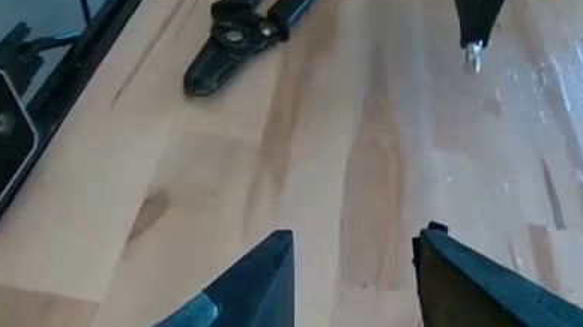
Along the camera's viewing axis, pixel (x=314, y=210) is 9 inches out.
The distance from the camera to pixel (x=15, y=273) is 7 inches.
Comparing pixel (x=286, y=72) with pixel (x=418, y=225), the nearer to the camera is pixel (x=418, y=225).
The distance from pixel (x=15, y=273) to pixel (x=286, y=72) is 7 inches.
The estimated distance from pixel (x=379, y=93) to pixel (x=47, y=200) is 7 inches.
